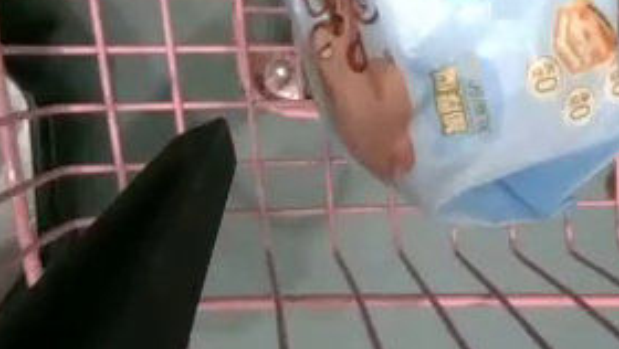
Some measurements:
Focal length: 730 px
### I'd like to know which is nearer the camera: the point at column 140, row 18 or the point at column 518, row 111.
the point at column 518, row 111

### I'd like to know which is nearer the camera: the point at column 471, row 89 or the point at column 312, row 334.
the point at column 471, row 89

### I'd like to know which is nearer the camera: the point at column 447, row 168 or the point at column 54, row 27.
the point at column 447, row 168

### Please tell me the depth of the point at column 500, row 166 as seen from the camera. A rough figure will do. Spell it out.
nineteen centimetres

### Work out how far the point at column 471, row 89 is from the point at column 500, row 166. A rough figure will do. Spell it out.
two centimetres

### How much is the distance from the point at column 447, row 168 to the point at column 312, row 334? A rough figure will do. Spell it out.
seventy-two centimetres

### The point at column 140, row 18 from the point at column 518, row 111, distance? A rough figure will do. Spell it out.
seventy-nine centimetres

